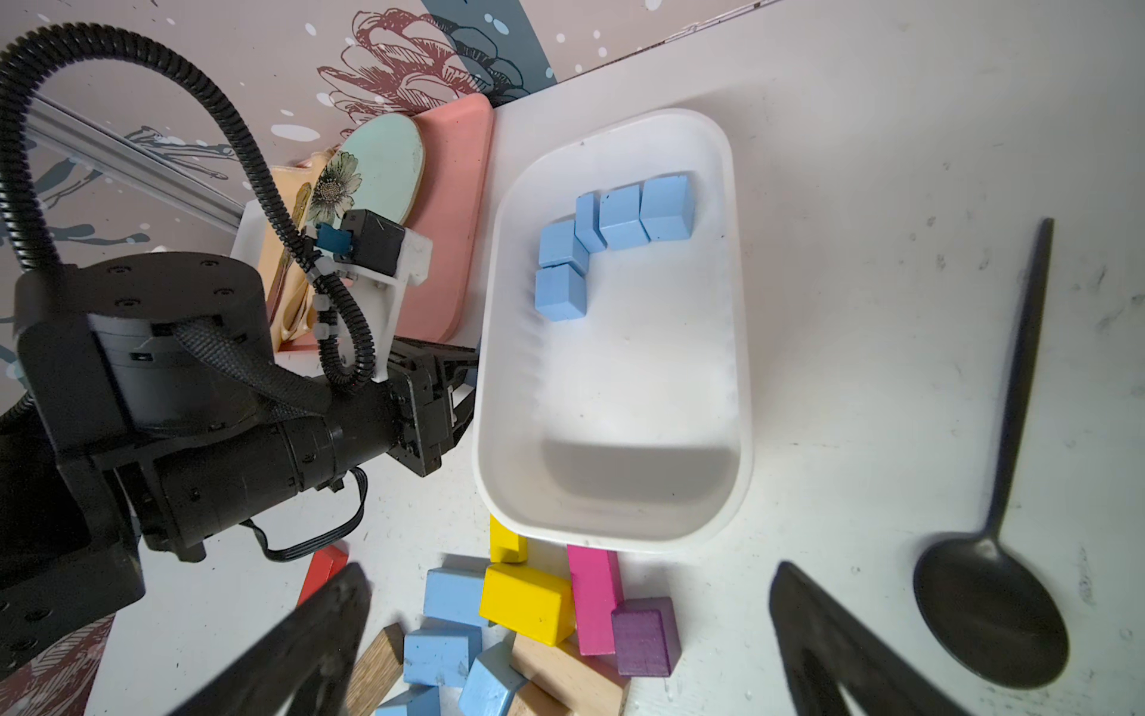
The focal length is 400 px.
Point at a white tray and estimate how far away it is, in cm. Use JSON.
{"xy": [614, 419], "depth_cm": 28.4}
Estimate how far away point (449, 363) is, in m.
0.271
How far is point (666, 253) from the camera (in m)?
0.298
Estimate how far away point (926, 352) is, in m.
0.218
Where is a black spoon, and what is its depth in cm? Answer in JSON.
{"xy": [987, 607], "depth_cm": 17.4}
